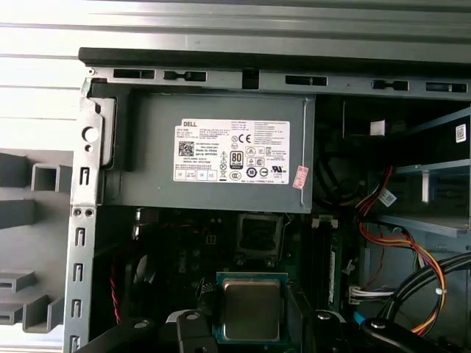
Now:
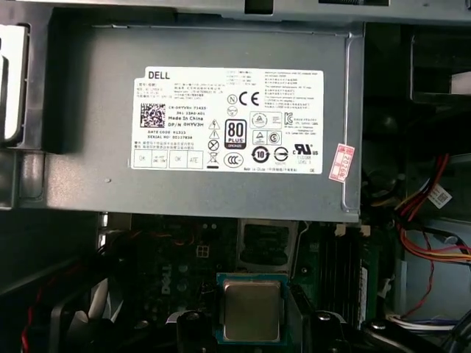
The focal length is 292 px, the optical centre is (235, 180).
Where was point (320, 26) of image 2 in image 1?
[288, 94]
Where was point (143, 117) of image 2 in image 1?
[180, 149]
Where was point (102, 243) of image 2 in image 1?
[136, 233]
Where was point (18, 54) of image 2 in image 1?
[110, 115]
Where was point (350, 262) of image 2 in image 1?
[324, 248]
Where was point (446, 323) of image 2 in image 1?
[390, 290]
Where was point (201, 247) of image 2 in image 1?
[210, 236]
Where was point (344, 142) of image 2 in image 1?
[302, 165]
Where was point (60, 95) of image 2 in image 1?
[131, 136]
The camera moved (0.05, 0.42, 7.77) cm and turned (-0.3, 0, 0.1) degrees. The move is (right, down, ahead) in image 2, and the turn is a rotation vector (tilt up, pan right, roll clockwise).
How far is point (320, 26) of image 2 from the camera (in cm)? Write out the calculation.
Same point in image 1: (288, 94)
Lens distortion: small
Without the rotation = (288, 94) rotated by (0.3, 0, -0.1) degrees = (288, 92)
Shift in y = 92 - 26 = 66 px
Pixels from centre = 92 - 180 = -88 px
Depth = (focal length * move down - pixels from centre * move ahead) / shift = (292 * 0.42 - (-88) * 7.77) / 66 = (122.64 - (-683.76)) / 66 = 806.4 / 66 = 12.2 cm
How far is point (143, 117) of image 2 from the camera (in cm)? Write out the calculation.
Same point in image 1: (180, 149)
Lens distortion: small
Without the rotation = (180, 149) rotated by (0.3, 0, -0.1) degrees = (180, 148)
Shift in x = 180 - 143 = 37 px
Pixels from centre = 180 - 235 = -55 px
Depth = (focal length * move right - pixels from centre * move ahead) / shift = (292 * 0.05 - (-55) * 7.77) / 37 = (14.6 - (-427.35)) / 37 = 441.95 / 37 = 11.9 cm
